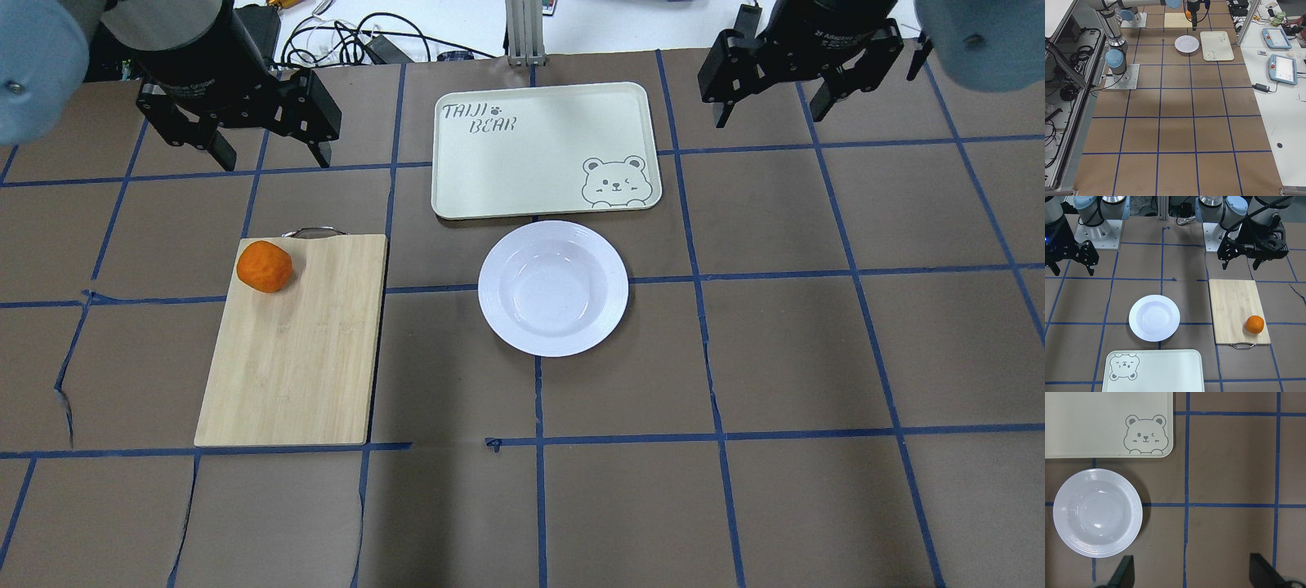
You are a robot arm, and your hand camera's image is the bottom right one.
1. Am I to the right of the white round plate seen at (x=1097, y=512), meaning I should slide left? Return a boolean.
true
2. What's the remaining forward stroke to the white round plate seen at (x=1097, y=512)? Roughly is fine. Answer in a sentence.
Looking down the gripper's axis, the fingertips are behind the white round plate seen at (x=1097, y=512) by 0.34 meters.
